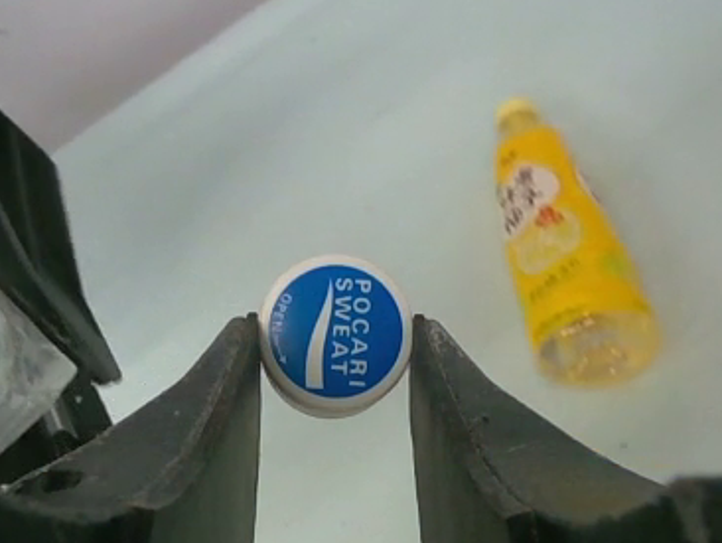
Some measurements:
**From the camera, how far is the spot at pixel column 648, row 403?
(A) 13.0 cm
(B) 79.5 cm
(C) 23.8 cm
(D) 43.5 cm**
D

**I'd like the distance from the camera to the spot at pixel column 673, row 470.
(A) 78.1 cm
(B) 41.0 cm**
B

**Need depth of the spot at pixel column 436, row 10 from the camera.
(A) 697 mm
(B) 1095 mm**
A

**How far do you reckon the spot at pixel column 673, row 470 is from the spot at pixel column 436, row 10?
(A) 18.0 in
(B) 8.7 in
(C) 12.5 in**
A

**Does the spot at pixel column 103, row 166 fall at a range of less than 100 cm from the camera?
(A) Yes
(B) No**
A

